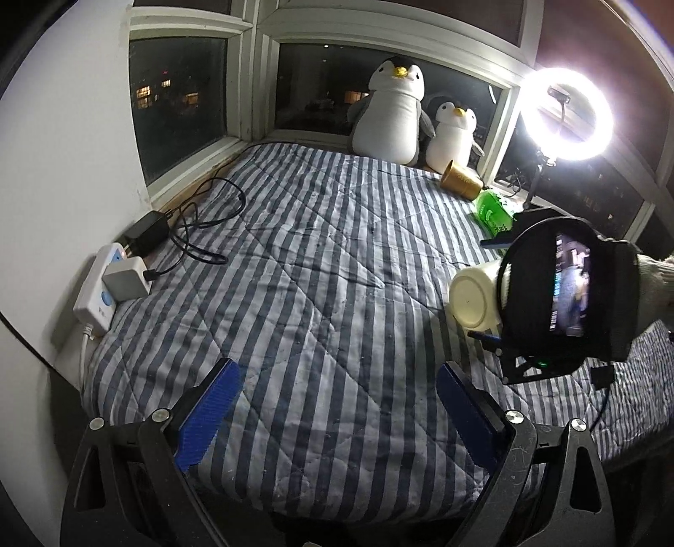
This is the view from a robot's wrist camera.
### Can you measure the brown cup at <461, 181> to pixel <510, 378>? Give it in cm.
around 44 centimetres

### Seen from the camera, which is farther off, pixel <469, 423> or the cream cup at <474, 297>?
the cream cup at <474, 297>

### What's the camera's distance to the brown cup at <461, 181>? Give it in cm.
around 48 centimetres

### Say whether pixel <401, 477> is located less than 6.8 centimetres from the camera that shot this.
no

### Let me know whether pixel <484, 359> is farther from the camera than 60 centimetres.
no

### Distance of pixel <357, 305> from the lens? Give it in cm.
around 28 centimetres

